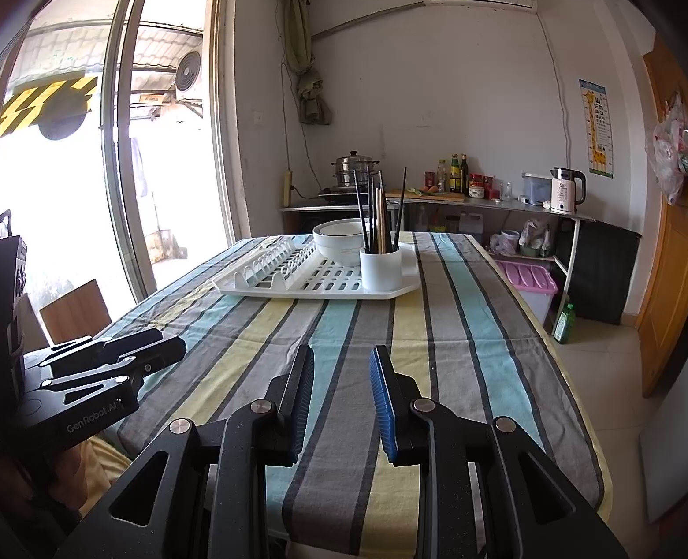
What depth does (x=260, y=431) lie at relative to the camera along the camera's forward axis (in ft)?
0.221

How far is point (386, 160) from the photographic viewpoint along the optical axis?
1720 millimetres

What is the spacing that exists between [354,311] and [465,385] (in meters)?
0.199

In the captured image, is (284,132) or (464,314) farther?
(284,132)

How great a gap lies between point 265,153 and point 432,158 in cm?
105.1

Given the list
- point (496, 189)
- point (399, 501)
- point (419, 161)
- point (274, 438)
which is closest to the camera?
point (274, 438)

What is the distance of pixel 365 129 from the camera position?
5.527ft

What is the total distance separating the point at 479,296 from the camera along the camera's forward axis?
1.318 feet

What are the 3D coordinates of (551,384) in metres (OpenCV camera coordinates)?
(0.223, 0.110, 0.212)

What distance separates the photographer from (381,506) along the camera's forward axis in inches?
5.43

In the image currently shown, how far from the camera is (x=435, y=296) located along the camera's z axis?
0.418 meters

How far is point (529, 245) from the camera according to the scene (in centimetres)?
139.7

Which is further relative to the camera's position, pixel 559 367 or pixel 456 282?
pixel 456 282

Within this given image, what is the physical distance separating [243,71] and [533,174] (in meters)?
1.731

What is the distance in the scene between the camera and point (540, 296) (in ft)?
3.812

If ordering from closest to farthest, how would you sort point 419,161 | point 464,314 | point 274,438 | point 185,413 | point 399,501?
point 274,438, point 399,501, point 185,413, point 464,314, point 419,161

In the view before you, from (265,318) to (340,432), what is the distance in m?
0.232

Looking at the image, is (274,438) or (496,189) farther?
(496,189)

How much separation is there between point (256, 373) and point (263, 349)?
0.145ft

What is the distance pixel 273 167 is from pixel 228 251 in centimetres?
94.6

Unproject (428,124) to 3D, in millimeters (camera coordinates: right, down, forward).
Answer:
(554, -1021, 1513)

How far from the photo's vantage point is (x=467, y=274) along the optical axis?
48.3 cm

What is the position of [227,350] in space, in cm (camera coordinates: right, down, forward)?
(-15.2, 9.2, 32.3)
